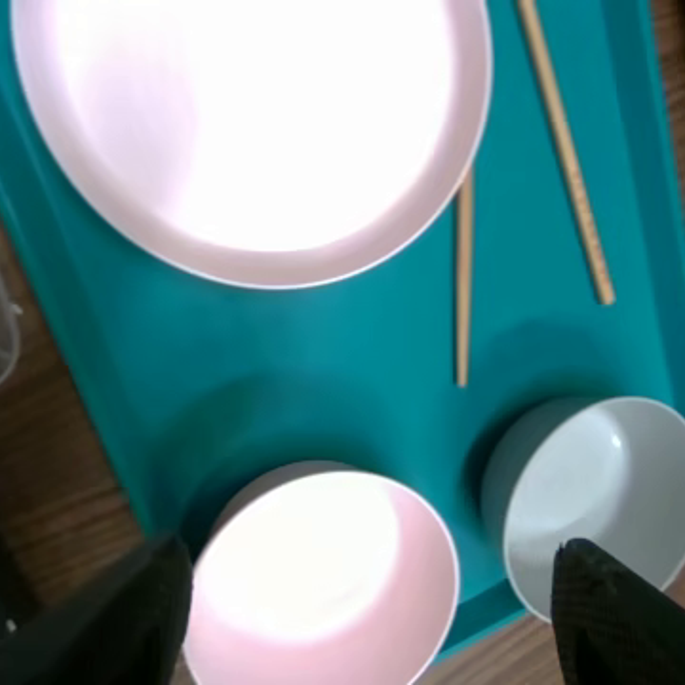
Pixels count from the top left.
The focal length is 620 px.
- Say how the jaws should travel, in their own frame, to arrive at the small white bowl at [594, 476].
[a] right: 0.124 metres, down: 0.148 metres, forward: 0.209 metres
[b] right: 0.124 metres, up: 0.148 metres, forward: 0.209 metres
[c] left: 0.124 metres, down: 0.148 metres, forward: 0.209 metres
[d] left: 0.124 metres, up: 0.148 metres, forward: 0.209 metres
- [a]
